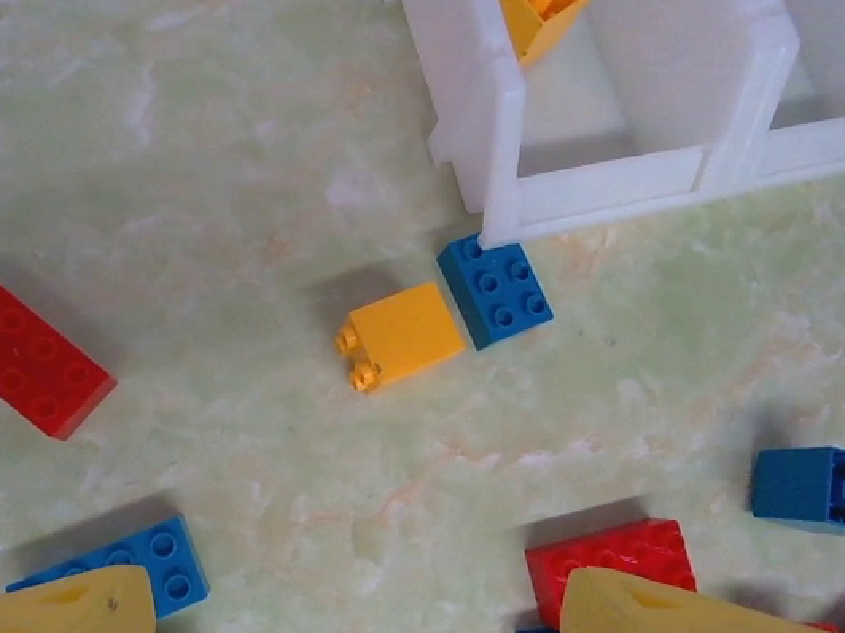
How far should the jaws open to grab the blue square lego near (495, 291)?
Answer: 0.035 meters
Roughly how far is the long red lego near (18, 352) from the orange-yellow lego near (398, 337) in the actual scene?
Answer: 0.145 meters
